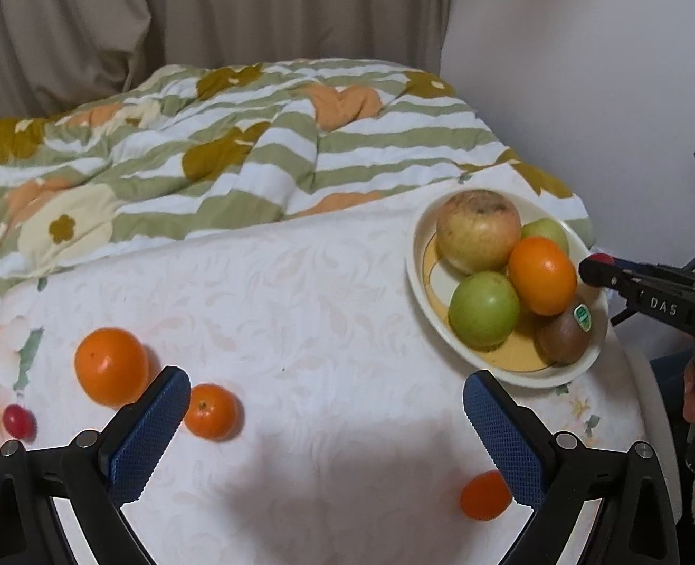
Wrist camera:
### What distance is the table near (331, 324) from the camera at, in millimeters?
242 mm

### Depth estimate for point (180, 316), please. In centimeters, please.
23.5 cm

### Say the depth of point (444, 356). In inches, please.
9.2 in

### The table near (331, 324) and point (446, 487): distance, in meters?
0.146 m

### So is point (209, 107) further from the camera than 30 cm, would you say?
yes

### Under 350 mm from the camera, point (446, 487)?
yes

